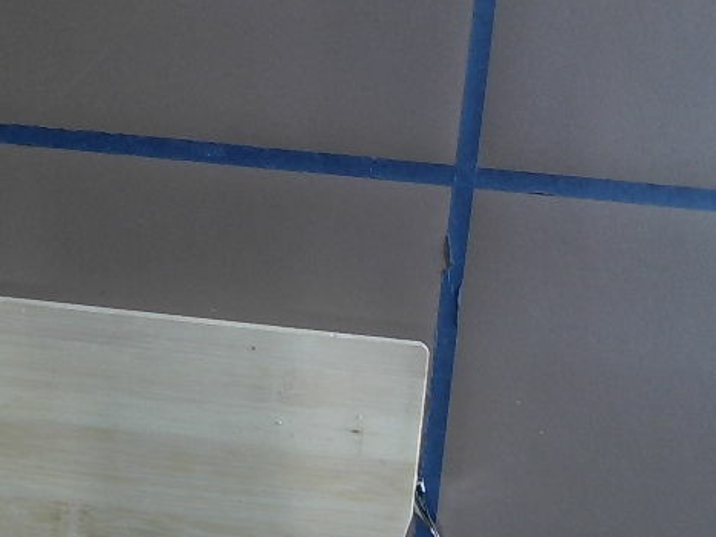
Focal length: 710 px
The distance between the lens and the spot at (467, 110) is 33.6cm.
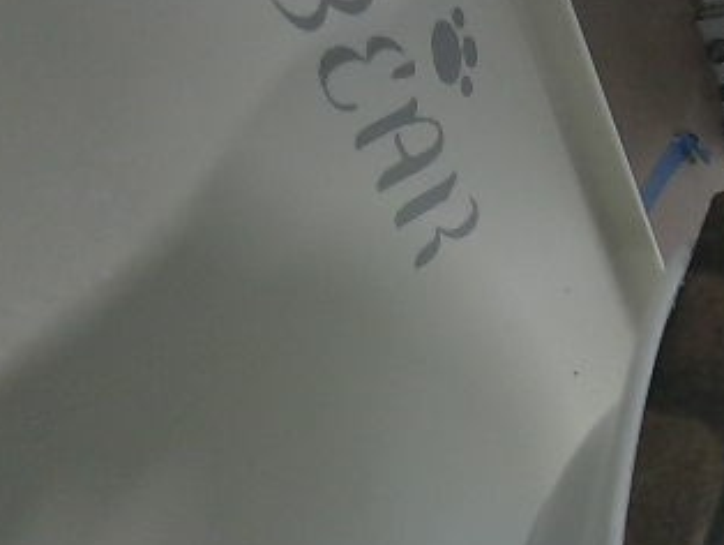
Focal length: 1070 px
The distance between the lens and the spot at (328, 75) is 21.7cm.
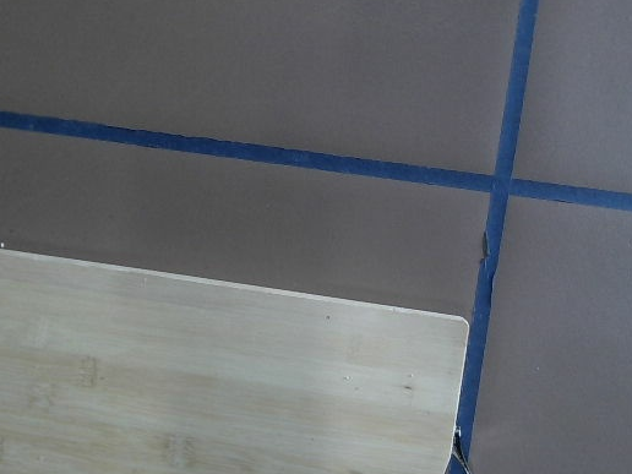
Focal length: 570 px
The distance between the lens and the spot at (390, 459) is 32.3cm.
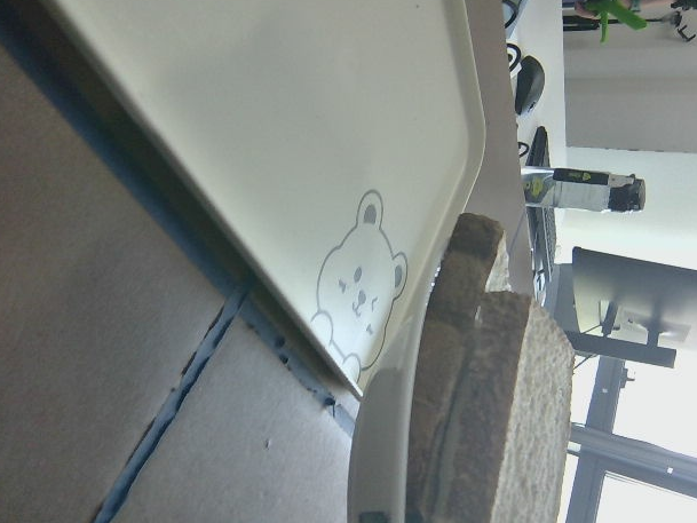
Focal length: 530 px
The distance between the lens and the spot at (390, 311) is 37.9cm.
